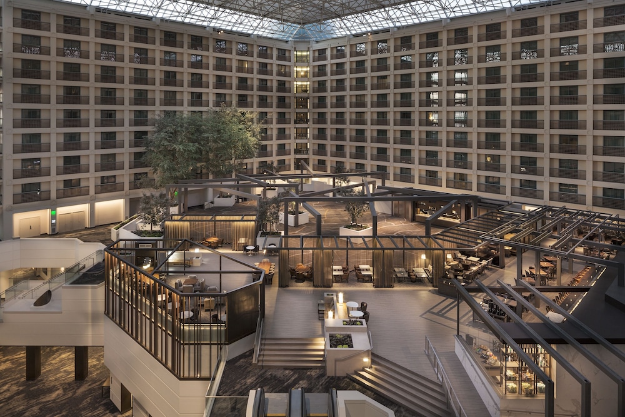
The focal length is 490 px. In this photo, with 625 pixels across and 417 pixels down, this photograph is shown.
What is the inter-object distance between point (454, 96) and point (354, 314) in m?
31.9

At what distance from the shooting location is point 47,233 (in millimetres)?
39812

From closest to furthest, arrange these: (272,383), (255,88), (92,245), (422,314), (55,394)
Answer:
1. (272,383)
2. (422,314)
3. (55,394)
4. (92,245)
5. (255,88)

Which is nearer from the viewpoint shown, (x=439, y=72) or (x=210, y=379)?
(x=210, y=379)

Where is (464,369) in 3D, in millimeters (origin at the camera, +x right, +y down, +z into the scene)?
(4953, 5249, 15867)

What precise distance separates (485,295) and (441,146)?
85.1ft

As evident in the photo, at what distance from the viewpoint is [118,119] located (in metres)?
43.6

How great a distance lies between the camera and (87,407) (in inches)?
961

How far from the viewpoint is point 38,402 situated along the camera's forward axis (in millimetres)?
24953

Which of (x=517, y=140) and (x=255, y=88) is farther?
(x=255, y=88)

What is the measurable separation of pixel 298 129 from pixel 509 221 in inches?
1438

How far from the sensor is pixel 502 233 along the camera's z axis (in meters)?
22.8

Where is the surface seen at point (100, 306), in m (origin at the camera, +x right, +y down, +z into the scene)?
(-10.57, 4.87, 24.27)

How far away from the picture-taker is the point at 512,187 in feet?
134

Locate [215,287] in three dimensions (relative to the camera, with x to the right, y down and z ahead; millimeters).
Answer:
(-4466, 3648, 22312)

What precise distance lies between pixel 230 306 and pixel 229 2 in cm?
3628

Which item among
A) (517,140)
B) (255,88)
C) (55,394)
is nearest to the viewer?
(55,394)

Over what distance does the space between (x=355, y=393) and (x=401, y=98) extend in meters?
39.0

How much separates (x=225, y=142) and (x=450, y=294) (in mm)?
27483

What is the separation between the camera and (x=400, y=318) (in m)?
20.5

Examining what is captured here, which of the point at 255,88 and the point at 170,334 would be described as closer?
the point at 170,334

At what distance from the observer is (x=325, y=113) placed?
56219 mm

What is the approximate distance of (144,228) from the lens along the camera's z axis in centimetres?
3528
